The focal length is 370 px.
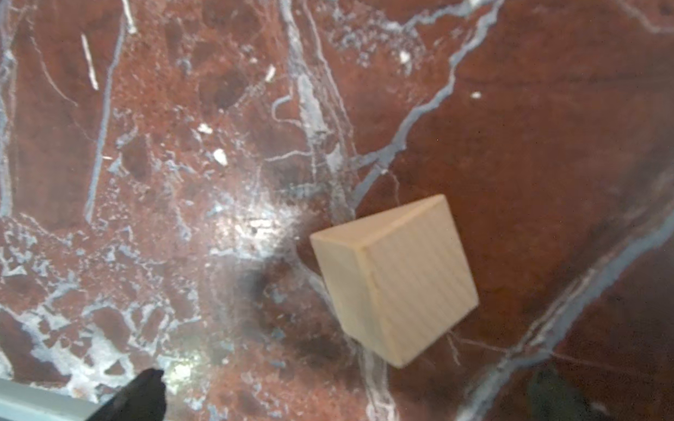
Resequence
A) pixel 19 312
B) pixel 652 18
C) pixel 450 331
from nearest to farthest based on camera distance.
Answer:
pixel 652 18 → pixel 450 331 → pixel 19 312

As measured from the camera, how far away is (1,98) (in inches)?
4.93

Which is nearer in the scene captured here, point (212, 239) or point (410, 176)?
point (410, 176)

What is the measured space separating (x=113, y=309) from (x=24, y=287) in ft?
0.140

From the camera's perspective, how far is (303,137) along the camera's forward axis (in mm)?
100

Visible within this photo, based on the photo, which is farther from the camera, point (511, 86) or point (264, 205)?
point (264, 205)

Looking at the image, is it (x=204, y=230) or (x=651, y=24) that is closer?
(x=651, y=24)

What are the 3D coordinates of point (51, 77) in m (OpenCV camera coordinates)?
(-0.092, -0.041, 0.117)

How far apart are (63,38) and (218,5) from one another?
0.055 m

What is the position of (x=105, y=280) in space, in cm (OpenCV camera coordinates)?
(-8.2, 2.3, 13.5)

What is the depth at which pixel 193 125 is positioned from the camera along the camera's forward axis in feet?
0.353

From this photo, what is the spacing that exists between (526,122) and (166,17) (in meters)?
0.099

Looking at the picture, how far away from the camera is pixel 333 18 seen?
8.8 centimetres

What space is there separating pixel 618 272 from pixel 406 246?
5.1 centimetres

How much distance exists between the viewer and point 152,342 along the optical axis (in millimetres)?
137

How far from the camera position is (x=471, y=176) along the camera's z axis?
9.0 centimetres

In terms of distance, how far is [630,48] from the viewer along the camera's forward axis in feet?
0.242

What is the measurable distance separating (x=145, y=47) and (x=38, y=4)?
4.0 centimetres

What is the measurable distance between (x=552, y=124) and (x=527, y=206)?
1.9cm

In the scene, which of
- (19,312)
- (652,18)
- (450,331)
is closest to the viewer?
(652,18)

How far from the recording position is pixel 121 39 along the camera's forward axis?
10.6 centimetres

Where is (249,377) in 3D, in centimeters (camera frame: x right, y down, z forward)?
(-2.9, 5.2, 12.9)

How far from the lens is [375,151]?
9.5 centimetres
